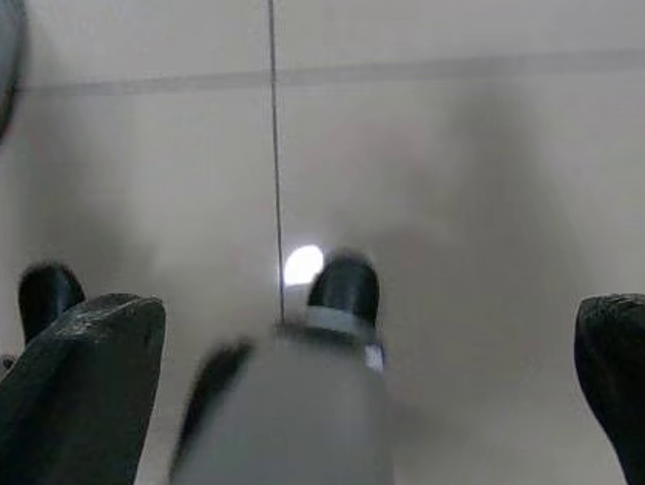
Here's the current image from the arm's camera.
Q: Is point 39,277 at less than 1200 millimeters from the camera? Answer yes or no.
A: Yes
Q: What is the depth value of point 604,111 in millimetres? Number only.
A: 594
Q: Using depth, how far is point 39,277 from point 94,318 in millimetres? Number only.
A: 614
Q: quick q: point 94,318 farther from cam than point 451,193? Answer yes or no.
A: No
